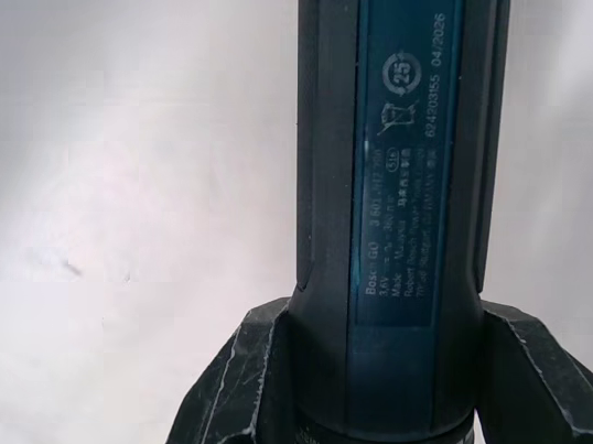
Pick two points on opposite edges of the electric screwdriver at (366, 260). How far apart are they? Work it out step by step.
Real span: about 3.2 cm
Endpoints: (298, 258), (484, 264)
Span in the image = sqrt((484 - 298)^2 + (264 - 258)^2) = 186 px
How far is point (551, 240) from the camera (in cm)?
11.9
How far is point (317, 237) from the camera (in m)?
0.071
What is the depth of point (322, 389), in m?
0.077
